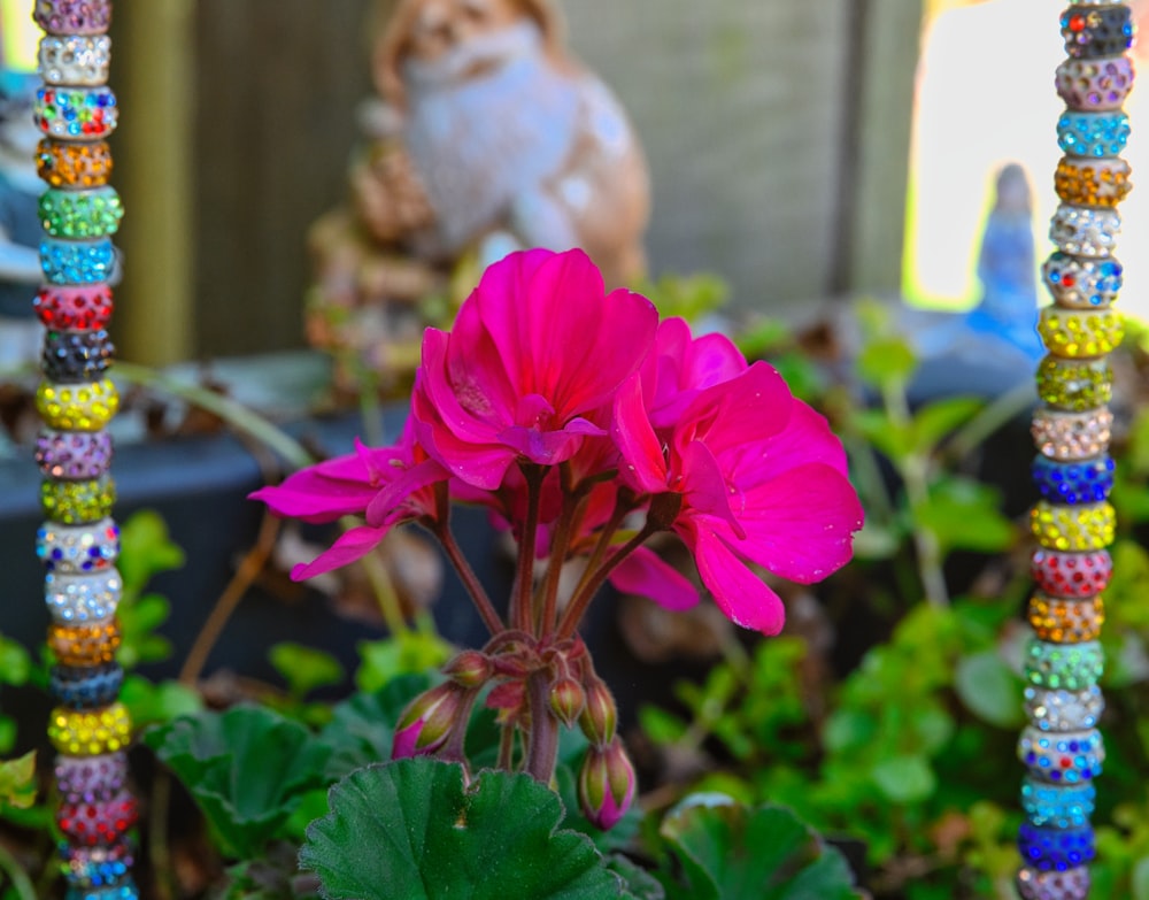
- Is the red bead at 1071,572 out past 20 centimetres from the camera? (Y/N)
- Y.
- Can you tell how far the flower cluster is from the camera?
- 29.3 centimetres.
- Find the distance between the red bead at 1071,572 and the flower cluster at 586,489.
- 7.9 centimetres.
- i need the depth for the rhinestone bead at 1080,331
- 32.5 centimetres.
